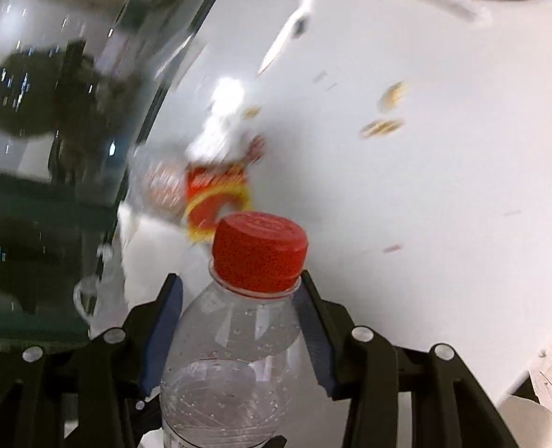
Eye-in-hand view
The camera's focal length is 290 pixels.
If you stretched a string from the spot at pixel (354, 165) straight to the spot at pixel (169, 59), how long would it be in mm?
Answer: ~468mm
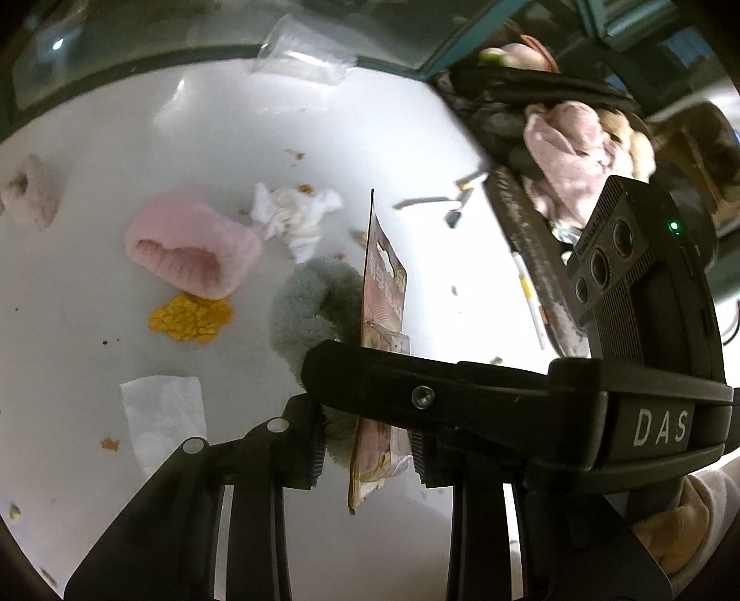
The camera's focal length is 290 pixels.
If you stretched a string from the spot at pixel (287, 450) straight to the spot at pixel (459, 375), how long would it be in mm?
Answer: ~51mm
